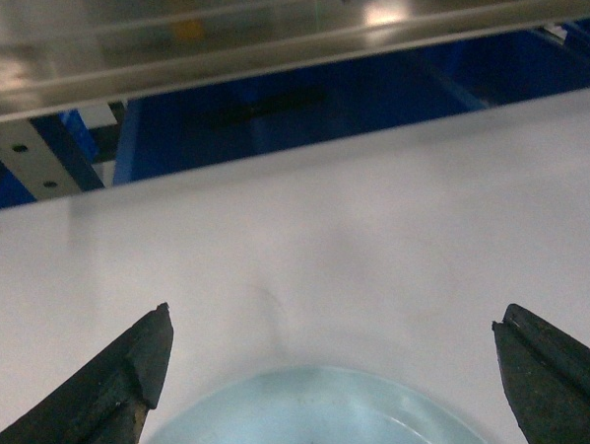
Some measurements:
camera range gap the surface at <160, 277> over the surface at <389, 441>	6 centimeters
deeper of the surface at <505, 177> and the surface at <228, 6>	the surface at <505, 177>
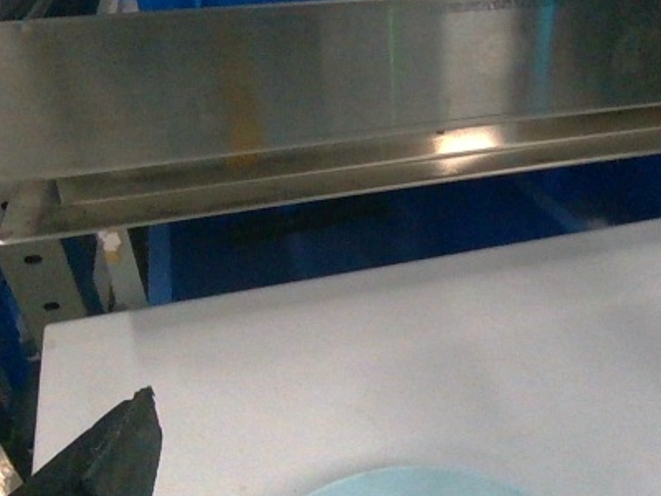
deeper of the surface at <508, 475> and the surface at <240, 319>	the surface at <240, 319>
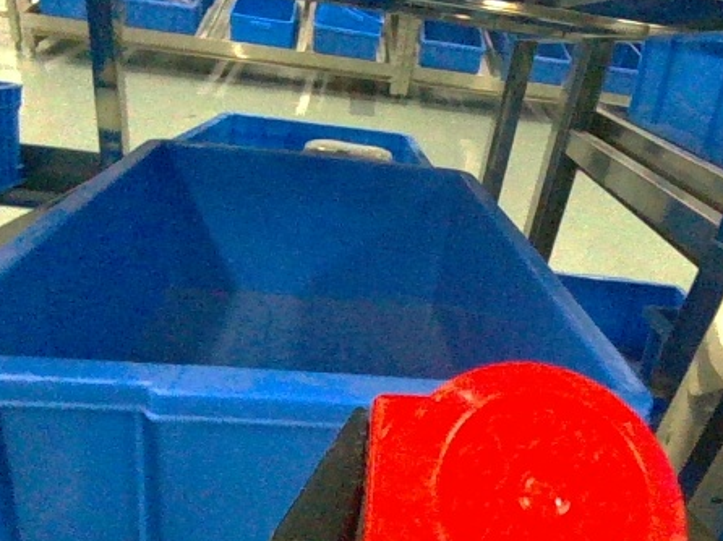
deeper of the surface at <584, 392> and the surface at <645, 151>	the surface at <645, 151>
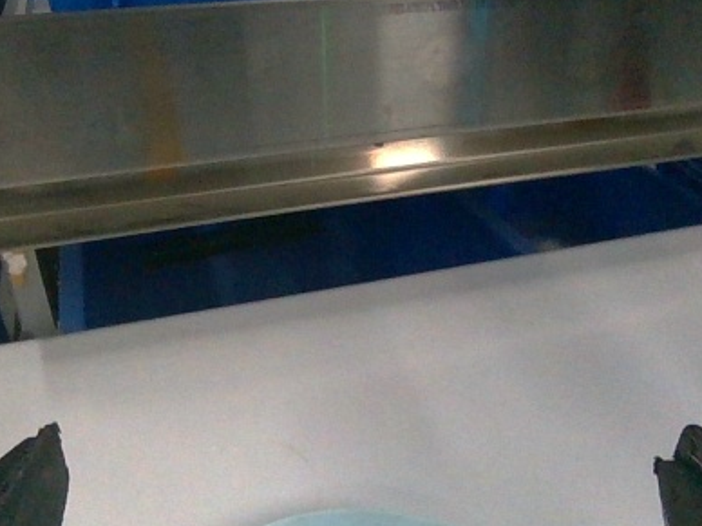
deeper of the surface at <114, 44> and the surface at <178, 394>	the surface at <178, 394>
